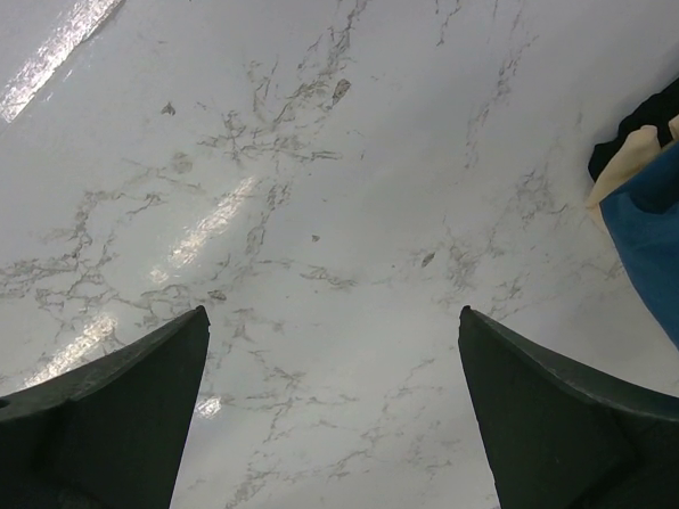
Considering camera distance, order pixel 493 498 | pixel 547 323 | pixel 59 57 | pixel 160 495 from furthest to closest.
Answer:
pixel 493 498, pixel 547 323, pixel 59 57, pixel 160 495

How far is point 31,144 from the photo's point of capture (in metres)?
0.263

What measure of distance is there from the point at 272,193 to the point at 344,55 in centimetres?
9.3

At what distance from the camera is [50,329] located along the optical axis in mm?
320

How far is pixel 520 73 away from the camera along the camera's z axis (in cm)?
26.4

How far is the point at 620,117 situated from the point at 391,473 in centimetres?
34.4

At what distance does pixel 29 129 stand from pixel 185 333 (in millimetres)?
215

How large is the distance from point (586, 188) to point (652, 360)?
0.594 feet

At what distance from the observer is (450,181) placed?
0.291 metres

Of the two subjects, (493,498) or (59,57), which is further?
(493,498)

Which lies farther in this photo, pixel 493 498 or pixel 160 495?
pixel 493 498

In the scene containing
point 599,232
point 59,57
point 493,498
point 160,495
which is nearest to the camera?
point 160,495

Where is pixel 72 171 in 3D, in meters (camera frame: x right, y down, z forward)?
(-0.164, -0.051, 0.272)

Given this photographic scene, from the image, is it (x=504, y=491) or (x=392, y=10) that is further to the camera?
(x=392, y=10)

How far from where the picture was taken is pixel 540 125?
0.915 ft

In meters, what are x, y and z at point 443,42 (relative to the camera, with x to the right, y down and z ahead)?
(0.059, -0.121, 0.254)

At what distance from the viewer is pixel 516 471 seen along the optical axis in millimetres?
103

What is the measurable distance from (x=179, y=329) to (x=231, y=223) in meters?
0.178

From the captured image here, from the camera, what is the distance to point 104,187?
277 mm

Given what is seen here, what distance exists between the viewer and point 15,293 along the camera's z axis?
305mm

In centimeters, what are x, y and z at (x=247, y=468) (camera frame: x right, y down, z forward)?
(-8.3, 19.3, 39.7)

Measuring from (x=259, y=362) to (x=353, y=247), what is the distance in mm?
120

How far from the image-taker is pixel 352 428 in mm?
384
